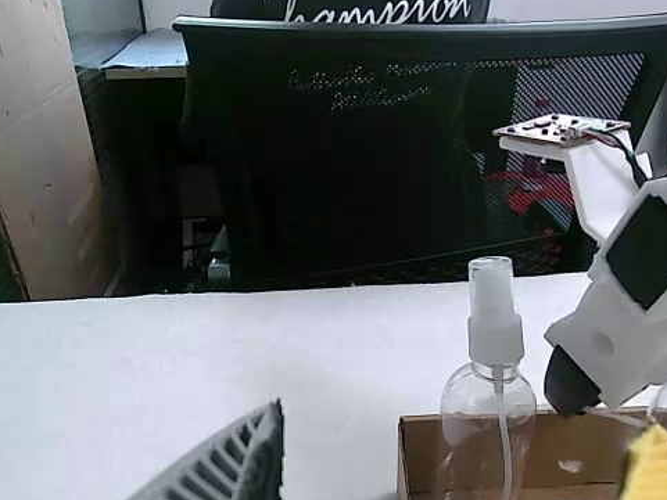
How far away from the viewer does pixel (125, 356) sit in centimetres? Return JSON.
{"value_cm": 43.4}
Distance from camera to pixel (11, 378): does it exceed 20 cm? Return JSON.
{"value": true}
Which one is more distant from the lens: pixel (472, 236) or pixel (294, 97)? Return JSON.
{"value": "pixel (472, 236)"}
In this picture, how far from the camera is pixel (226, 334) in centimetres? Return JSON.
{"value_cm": 45.9}
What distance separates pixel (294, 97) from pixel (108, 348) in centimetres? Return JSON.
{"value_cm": 27.9}
